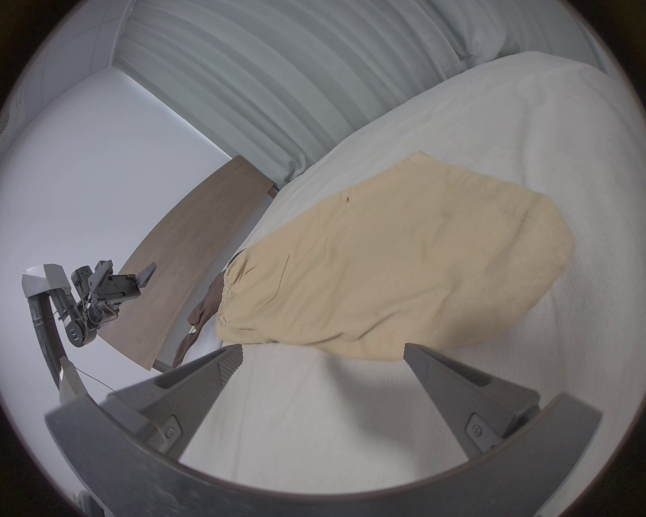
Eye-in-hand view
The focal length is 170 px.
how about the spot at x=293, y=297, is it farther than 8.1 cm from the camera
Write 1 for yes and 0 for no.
1
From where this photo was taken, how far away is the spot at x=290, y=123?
Approx. 95.5 cm.
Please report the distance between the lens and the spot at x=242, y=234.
Approx. 109.9 cm.
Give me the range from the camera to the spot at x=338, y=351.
Approx. 13.4 cm.
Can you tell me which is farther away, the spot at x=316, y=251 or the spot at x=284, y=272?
The spot at x=284, y=272.
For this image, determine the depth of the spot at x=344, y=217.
Approx. 23.6 cm.
